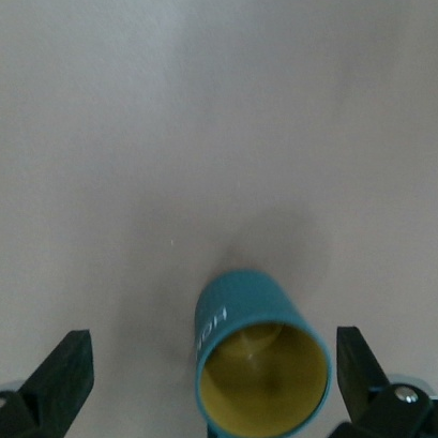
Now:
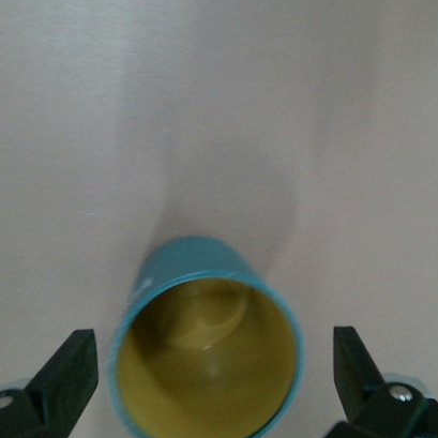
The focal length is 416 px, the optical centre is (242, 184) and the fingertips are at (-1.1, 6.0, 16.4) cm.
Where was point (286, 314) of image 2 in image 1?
[318, 342]
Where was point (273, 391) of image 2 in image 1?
[305, 401]
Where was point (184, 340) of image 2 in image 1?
[230, 350]
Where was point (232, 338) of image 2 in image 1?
[270, 353]
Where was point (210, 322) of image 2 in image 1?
[251, 338]
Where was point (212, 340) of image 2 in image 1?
[252, 351]
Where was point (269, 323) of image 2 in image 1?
[302, 345]
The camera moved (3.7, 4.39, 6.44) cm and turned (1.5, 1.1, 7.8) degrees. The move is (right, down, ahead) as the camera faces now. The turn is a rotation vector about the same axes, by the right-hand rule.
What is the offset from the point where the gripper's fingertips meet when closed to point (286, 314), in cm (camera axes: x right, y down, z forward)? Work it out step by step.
Match in image 1: (318, 342)
Lens distortion: small
Without the rotation = (318, 342) rotated by (-1.5, -1.1, -7.8) degrees = (332, 343)
Shift in x = 332 - 286 = 46 px
Pixels from centre = 332 - 242 = 90 px
Depth = (focal length · move right - pixels from centre · move ahead) / shift = (416 · 3.7 - 90 · 6.44) / 46 = (1539.2 - 579.6) / 46 = 959.6 / 46 = 20.9 cm
Right of the camera = (x - centre x) · depth / focal length = (286 - 242) · 20.9 / 416 = 2.2 cm
Down from the camera = (y - centre y) · depth / focal length = (314 - 184) · 20.9 / 416 = 6.5 cm
Offset = (right, down, depth) - fingertips = (2.2, 6.5, 20.9) - (-1.1, 6.0, 16.4) = (3.3, 0.5, 4.5) cm
Would closing now pinch that exact spot? no
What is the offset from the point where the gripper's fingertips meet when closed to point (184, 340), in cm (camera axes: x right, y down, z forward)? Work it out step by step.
Match in image 1: (230, 350)
Lens distortion: small
Without the rotation = (230, 350) rotated by (-1.5, -1.1, -7.8) degrees = (245, 363)
Shift in x = 245 - 184 = 61 px
Pixels from centre = 245 - 242 = 3 px
Depth = (focal length · move right - pixels from centre · move ahead) / shift = (416 · 3.7 - 3 · 6.44) / 61 = (1539.2 - 19.32) / 61 = 1519.88 / 61 = 24.9 cm
Right of the camera = (x - centre x) · depth / focal length = (184 - 242) · 24.9 / 416 = -3.5 cm
Down from the camera = (y - centre y) · depth / focal length = (340 - 184) · 24.9 / 416 = 9.3 cm
Offset = (right, down, depth) - fingertips = (-3.5, 9.3, 24.9) - (-1.1, 6.0, 16.4) = (-2.4, 3.3, 8.5) cm
Would closing now pinch that exact spot? no
